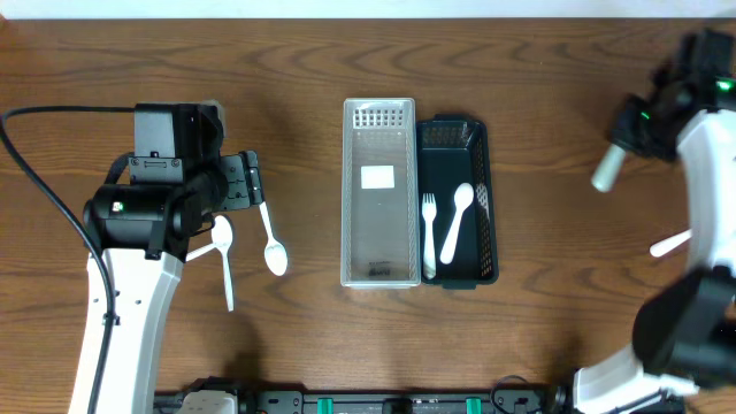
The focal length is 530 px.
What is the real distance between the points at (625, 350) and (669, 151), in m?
0.30
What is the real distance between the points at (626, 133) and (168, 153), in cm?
58.5
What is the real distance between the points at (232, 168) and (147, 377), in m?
0.26
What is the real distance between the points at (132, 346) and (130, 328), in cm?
1.4
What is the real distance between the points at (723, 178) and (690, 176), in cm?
4.7
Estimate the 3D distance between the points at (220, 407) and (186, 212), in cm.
30.1
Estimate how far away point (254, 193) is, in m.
0.64
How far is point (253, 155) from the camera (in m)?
0.64
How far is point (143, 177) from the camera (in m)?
0.49
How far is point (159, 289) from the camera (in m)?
0.43
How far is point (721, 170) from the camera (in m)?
0.48
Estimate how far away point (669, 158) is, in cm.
71.1
